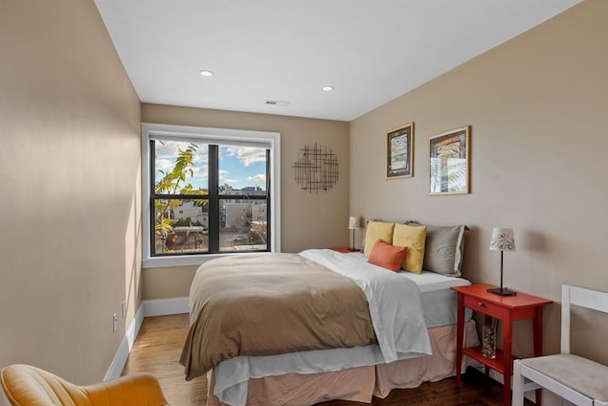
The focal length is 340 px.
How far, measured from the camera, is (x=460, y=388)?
97.3 inches

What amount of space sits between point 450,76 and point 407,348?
2.40 m

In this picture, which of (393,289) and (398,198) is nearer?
(393,289)

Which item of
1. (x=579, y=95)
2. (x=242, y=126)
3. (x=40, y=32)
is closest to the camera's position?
(x=40, y=32)

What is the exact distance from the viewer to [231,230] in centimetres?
463

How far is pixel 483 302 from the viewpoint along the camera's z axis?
2292mm

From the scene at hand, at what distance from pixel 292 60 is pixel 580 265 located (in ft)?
8.42

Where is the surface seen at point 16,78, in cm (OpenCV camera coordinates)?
(-100, -43, 117)

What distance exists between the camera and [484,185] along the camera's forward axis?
8.98ft

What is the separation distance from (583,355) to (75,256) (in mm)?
2979

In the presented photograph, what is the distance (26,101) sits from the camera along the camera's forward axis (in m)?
1.24

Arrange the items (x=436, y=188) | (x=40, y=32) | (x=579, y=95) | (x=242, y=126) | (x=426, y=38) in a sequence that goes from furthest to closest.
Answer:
(x=242, y=126)
(x=436, y=188)
(x=426, y=38)
(x=579, y=95)
(x=40, y=32)

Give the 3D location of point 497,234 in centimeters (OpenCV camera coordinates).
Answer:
(135, 22, 233)

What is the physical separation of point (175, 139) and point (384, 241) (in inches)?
112

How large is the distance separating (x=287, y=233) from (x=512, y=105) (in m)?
3.02

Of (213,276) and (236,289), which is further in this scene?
(213,276)

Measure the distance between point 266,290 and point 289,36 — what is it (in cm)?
185

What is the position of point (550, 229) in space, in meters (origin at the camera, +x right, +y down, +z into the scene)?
(1.65, 0.18, 2.24)

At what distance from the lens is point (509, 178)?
99.3 inches

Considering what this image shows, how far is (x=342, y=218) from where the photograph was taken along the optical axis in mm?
4944

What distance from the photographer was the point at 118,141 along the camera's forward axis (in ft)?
9.33

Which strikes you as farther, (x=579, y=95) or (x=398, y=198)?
(x=398, y=198)

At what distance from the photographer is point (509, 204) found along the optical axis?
2.52 metres
